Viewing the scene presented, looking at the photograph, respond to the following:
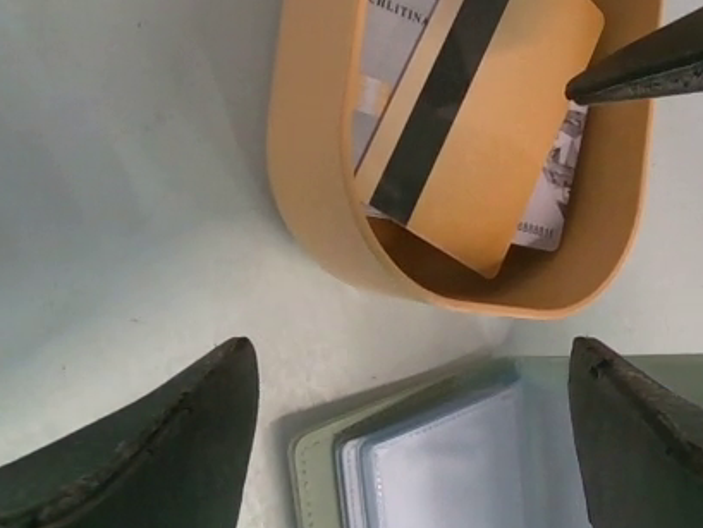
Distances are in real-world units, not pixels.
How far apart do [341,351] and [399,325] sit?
2.1 centimetres

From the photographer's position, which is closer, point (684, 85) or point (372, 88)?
point (684, 85)

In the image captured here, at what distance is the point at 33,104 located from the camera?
15.9 centimetres

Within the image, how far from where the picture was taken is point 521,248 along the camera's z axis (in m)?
0.21

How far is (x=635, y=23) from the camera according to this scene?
209 mm

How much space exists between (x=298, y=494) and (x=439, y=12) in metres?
0.13

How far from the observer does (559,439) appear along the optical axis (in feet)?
0.75

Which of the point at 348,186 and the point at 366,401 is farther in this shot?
the point at 366,401

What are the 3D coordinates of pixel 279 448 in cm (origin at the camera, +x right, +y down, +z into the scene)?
(-1.8, 4.8, 19.5)

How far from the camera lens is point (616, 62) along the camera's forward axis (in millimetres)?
163

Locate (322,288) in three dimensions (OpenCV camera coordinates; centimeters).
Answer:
(-0.7, 0.6, 19.9)

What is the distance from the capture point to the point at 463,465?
214 millimetres

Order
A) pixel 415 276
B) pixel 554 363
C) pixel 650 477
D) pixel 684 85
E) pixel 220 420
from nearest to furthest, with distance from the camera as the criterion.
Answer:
pixel 650 477, pixel 220 420, pixel 684 85, pixel 415 276, pixel 554 363

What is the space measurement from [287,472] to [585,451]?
0.300ft

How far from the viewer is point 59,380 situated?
0.17 meters

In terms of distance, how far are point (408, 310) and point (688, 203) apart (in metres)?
0.15

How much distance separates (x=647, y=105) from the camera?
0.670ft

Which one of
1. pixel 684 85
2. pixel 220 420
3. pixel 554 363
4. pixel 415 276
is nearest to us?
pixel 220 420

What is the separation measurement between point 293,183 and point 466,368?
0.09 metres

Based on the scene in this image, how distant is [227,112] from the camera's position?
0.596 ft

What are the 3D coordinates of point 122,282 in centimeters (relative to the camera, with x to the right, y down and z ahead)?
(-5.1, 0.4, 17.1)

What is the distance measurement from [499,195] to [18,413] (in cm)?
12.6

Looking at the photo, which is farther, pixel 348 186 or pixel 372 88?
pixel 372 88
